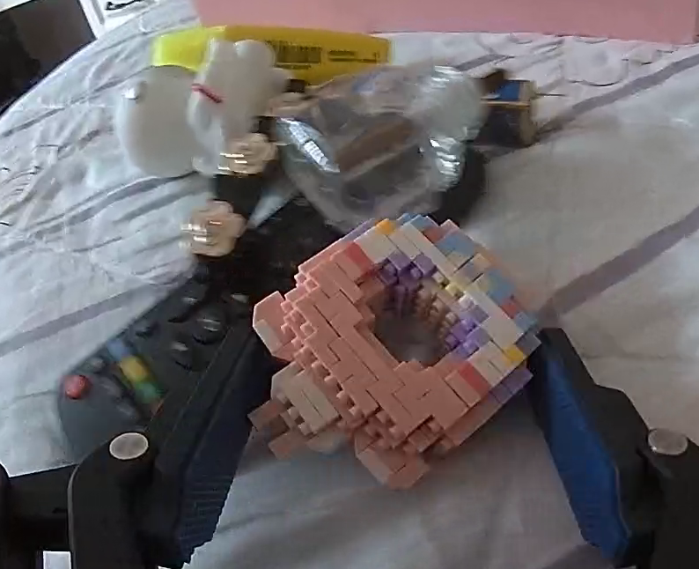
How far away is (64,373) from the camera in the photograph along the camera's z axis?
5.76 inches

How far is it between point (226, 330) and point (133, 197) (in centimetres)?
9.6

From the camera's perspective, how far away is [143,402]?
0.411ft

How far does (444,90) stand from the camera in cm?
14.9

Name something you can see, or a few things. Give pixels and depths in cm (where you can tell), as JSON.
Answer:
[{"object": "pink brick donut", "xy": [393, 350]}, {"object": "black remote", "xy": [138, 376], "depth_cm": 13.1}]

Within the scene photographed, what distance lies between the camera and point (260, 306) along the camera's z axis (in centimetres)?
11.2

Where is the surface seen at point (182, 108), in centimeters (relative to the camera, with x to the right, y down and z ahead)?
(-5.9, -5.9, 17.7)

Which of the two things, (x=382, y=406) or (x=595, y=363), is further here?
(x=595, y=363)

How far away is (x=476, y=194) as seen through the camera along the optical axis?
16.1cm

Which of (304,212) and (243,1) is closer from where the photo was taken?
(304,212)

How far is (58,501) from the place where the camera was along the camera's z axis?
72mm

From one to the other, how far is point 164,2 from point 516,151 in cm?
34.2

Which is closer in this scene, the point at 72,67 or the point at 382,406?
the point at 382,406

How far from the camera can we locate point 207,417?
0.289 ft

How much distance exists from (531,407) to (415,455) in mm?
30

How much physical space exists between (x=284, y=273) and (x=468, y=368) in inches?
2.41

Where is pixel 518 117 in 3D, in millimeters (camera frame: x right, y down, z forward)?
(56, -55, 169)

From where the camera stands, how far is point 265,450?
0.120 m
